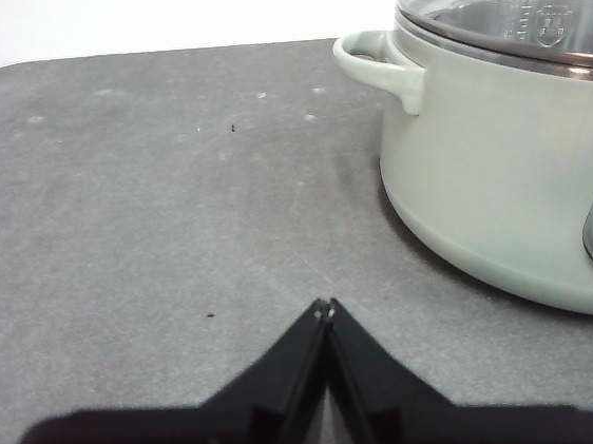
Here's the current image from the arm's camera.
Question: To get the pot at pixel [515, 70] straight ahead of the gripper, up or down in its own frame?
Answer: Up.

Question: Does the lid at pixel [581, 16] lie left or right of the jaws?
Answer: Right.

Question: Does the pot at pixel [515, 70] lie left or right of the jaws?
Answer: Right.

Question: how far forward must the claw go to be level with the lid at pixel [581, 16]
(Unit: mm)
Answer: 254 millimetres.

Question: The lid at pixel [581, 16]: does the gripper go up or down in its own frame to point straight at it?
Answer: Up.

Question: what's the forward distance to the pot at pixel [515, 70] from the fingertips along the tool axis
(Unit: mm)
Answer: 89 millimetres.

